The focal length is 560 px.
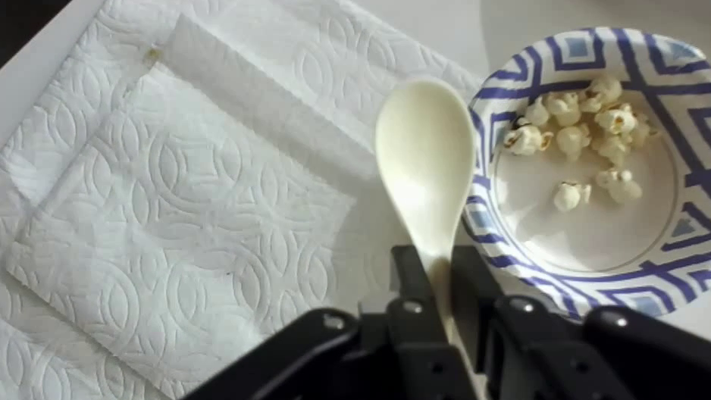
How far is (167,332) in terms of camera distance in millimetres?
303

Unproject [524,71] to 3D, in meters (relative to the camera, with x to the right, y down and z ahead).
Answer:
(0.086, -0.065, 0.289)

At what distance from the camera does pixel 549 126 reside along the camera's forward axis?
0.316 meters

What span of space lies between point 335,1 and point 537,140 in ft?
0.464

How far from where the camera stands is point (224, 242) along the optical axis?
312mm

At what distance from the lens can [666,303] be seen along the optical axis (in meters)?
0.269

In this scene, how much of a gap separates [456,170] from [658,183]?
6.98 inches

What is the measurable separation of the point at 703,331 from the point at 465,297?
0.731ft

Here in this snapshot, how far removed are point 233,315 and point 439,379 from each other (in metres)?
0.229

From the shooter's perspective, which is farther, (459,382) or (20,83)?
(20,83)

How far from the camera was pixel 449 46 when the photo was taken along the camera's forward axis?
0.328m

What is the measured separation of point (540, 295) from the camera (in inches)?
10.80

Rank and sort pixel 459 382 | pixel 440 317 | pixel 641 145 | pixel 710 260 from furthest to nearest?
pixel 641 145 → pixel 710 260 → pixel 440 317 → pixel 459 382

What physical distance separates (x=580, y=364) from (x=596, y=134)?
9.54 inches

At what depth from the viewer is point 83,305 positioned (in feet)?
1.005

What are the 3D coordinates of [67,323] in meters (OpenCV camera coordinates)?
(-0.164, 0.070, 0.308)

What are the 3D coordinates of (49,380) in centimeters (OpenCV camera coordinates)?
(-17.3, 10.2, 30.4)

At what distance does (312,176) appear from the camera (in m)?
0.316

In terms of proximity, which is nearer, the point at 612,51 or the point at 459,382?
the point at 459,382

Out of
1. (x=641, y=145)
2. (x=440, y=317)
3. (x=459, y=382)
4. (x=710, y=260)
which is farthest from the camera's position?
(x=641, y=145)

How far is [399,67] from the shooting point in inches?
12.78

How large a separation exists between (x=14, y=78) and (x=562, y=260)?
33.3 cm
